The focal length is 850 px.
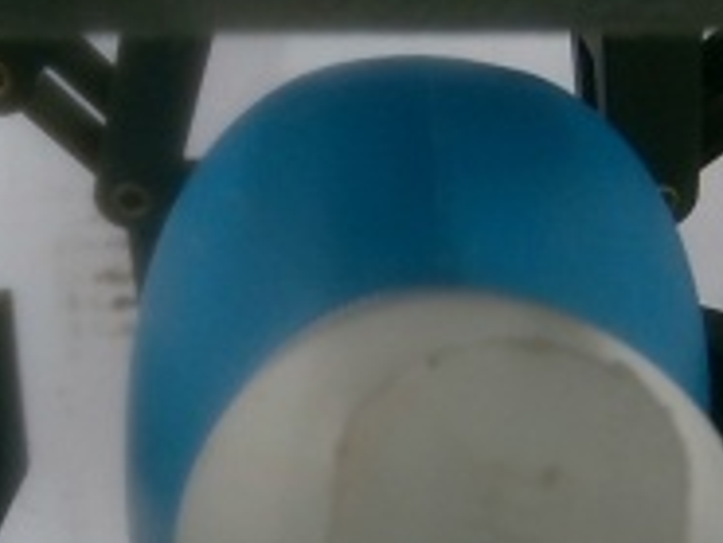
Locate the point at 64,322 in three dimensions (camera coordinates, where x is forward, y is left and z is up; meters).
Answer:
(0.329, 0.120, -0.020)

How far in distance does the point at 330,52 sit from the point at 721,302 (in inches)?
7.11

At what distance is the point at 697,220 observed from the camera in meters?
0.35

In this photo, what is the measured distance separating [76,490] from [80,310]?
7.4 centimetres

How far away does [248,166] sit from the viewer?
0.07m

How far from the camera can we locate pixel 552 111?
0.242ft

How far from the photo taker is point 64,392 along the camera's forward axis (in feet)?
1.08

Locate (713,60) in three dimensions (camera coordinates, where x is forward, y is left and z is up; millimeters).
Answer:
(94, -36, 22)

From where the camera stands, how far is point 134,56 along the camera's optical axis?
3.25 inches

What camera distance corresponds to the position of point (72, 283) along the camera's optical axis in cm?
32.9

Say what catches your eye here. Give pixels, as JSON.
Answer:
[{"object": "white cap", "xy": [467, 541]}]

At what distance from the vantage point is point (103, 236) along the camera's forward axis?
330 millimetres

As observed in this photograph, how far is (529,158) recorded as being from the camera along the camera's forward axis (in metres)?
0.07
